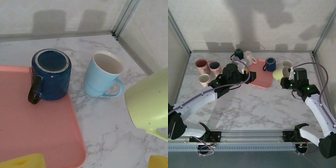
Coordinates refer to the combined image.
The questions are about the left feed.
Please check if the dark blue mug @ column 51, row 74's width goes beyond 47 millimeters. yes
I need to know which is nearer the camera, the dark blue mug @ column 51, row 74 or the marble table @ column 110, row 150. the dark blue mug
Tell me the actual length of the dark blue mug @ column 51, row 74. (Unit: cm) approximately 11.6 centimeters
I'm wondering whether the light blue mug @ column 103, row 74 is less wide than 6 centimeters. no
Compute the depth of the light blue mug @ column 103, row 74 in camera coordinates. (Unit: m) approximately 0.416 meters
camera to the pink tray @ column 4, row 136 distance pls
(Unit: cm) approximately 34.3 centimeters
